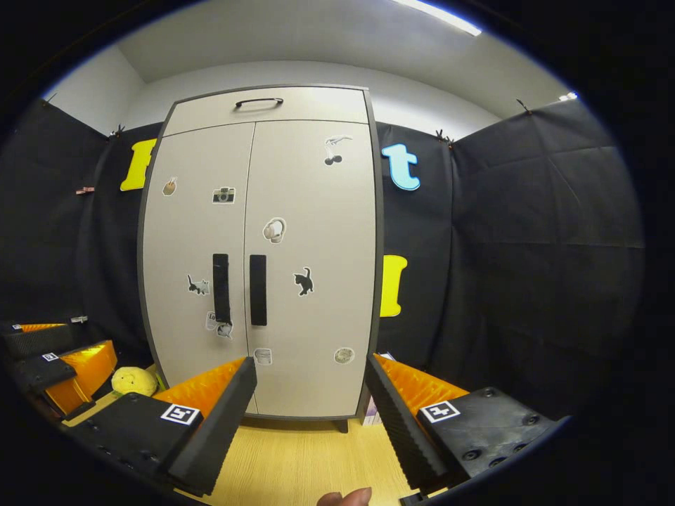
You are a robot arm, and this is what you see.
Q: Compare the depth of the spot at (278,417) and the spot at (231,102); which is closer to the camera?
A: The spot at (231,102) is nearer.
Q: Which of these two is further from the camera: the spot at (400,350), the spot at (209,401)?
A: The spot at (400,350) is farther.
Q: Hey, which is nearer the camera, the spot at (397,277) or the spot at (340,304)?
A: It's the spot at (340,304).
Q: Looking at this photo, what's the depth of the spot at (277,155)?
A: 39cm, roughly.
